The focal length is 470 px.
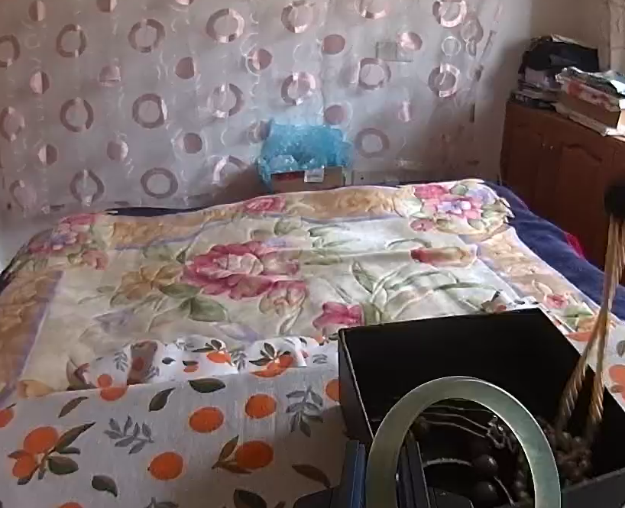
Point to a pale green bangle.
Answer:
(464, 480)

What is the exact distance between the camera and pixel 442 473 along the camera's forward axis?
20.8cm

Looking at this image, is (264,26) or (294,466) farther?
(264,26)

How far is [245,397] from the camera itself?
0.932 ft

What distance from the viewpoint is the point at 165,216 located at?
1.32 meters

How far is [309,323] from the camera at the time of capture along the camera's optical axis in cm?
83.4

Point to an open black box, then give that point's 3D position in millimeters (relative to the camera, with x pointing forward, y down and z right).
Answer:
(464, 347), at (261, 54, 89)

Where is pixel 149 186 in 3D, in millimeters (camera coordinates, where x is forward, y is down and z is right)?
(1964, -314, -714)

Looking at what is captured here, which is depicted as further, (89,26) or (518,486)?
(89,26)

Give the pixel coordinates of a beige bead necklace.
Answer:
(602,324)

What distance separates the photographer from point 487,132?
6.907 ft

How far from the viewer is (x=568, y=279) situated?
0.97 meters

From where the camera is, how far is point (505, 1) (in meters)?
1.84

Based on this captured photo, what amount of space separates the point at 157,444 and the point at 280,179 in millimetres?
1666

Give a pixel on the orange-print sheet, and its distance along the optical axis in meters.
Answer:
(140, 477), 0.231 meters

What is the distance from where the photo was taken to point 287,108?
77.58 inches

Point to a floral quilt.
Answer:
(231,270)

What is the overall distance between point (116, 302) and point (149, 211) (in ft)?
1.65

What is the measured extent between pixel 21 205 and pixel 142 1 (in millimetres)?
1002

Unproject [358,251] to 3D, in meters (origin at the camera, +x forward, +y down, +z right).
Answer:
(1.102, -0.006, 0.108)

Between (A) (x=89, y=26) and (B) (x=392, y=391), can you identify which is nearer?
(B) (x=392, y=391)

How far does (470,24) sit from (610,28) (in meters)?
0.63
